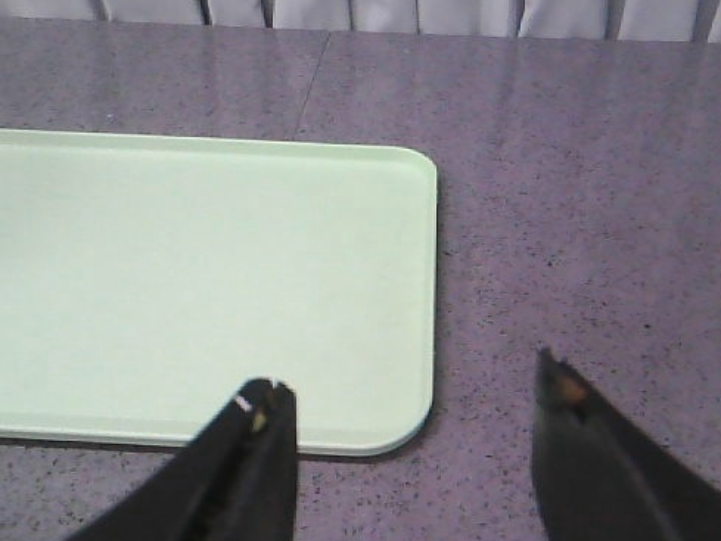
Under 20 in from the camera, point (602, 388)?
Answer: yes
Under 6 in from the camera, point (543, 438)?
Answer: yes
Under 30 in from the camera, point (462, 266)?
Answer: yes
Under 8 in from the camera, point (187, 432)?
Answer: no
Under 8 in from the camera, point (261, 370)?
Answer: no
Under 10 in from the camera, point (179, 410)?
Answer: no
